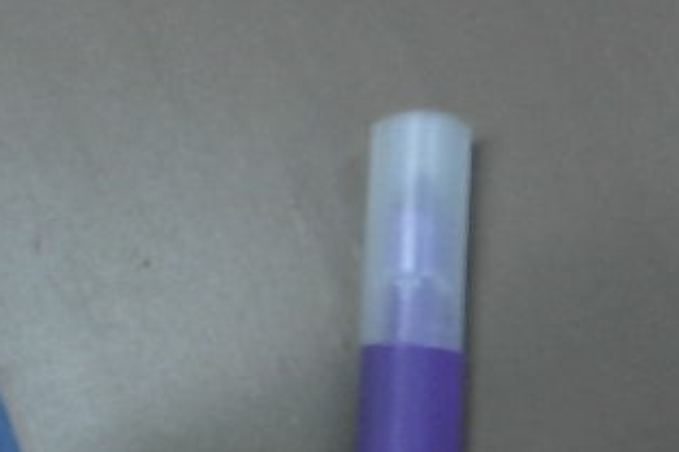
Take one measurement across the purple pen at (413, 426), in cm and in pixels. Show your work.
Real size ≈ 1.5 cm
Edge pixels: (359, 424), (460, 428)
Size in pixels = √((460 − 359)² + (428 − 424)²) = 101 px
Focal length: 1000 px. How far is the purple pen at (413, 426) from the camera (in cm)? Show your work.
Depth = focal length × real size / size in pixels = 1000 × 1.5 / 101 = 14.9 cm
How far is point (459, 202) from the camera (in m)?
0.157
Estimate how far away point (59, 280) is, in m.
0.169
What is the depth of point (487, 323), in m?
0.159
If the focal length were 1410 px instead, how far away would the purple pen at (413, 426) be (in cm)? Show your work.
Depth = focal length × real size / size in pixels = 1410 × 1.5 / 101 = 20.9 cm
